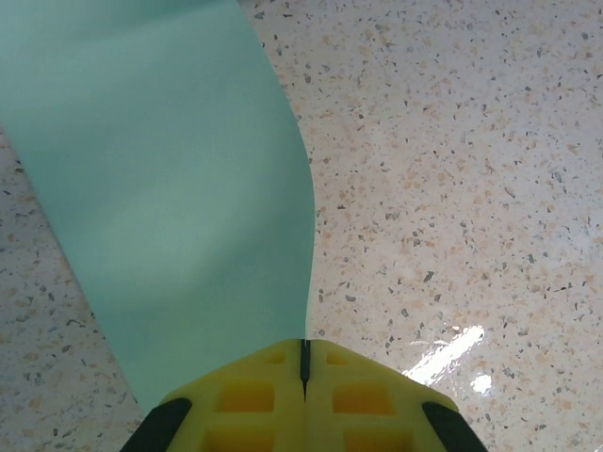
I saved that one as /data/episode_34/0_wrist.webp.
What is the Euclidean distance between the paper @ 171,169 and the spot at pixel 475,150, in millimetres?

129 millimetres

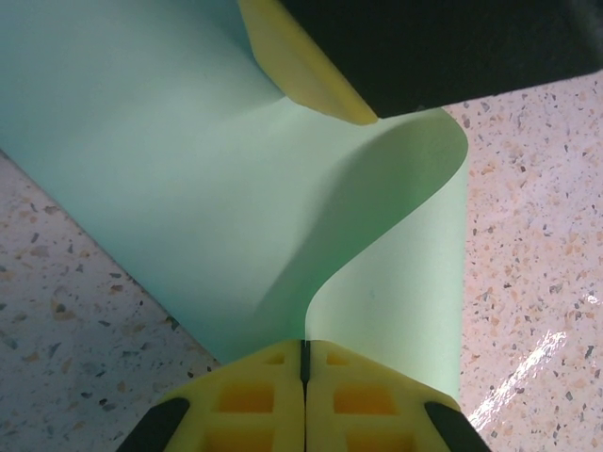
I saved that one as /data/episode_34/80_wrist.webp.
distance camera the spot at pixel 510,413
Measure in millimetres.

123 millimetres

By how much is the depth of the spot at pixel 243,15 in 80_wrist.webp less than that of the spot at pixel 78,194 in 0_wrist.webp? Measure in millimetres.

62 millimetres

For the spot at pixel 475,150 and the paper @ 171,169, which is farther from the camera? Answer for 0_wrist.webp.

the spot at pixel 475,150

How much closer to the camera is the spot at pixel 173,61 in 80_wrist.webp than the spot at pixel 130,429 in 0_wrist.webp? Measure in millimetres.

31 millimetres

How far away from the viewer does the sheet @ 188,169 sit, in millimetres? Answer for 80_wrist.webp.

95 millimetres

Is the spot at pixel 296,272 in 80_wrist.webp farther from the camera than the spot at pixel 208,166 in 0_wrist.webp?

nope

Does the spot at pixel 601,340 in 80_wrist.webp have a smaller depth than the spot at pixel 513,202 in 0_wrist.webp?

yep

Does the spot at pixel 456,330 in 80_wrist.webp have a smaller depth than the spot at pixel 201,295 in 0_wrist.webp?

yep

